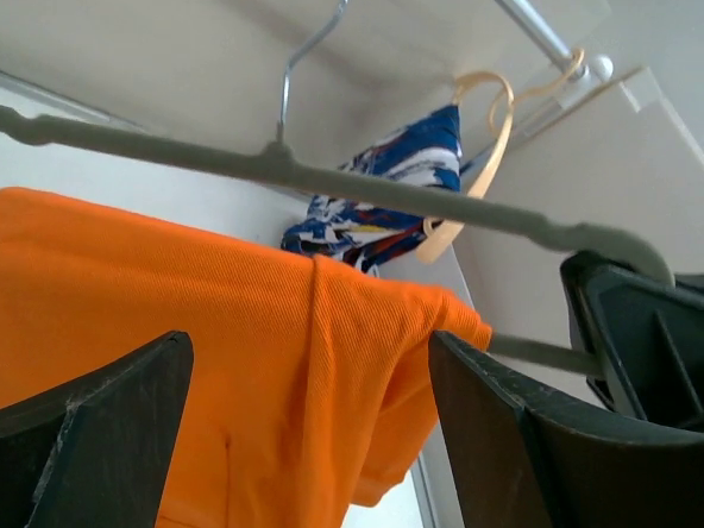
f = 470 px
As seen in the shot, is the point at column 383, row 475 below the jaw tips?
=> yes
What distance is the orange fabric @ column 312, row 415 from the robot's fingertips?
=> 76 mm
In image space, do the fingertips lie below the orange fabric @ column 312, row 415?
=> no
